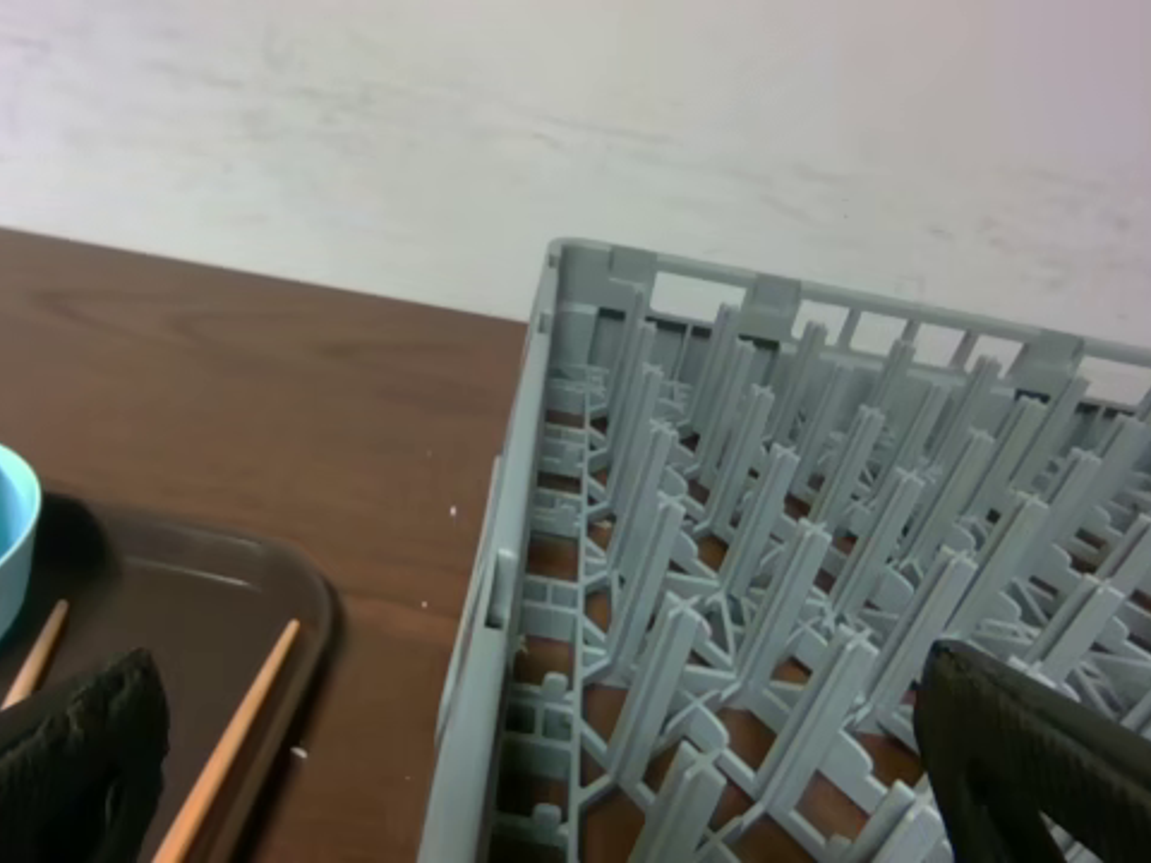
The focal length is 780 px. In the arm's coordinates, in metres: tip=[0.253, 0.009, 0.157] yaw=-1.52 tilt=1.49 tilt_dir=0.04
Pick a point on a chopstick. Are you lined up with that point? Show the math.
Chopstick: at (185, 823)
Spot straight below the gripper: below the picture
Gap right in the picture ≈ -0.082 m
Gap up in the picture ≈ 0.079 m
Picture right, in the arm's axes = (cos(yaw), sin(yaw)) = (cos(-1.52), sin(-1.52)) = (0.051, -0.999)
Picture up, in the arm's axes = (-sin(yaw), cos(yaw)) = (0.999, 0.051)
Move = gap right × picture right + gap up × picture up = -0.082 × (0.051, -0.999) + 0.079 × (0.999, 0.051) = (0.075, 0.086) m
Goal = tip + move = (0.253, 0.009) + (0.075, 0.086) = (0.328, 0.095) m
Length of the move = √(0.075² + 0.086²) = 0.114 m
Lined up (within 0.02 m)? 0.114 ≥ 0.02, so no
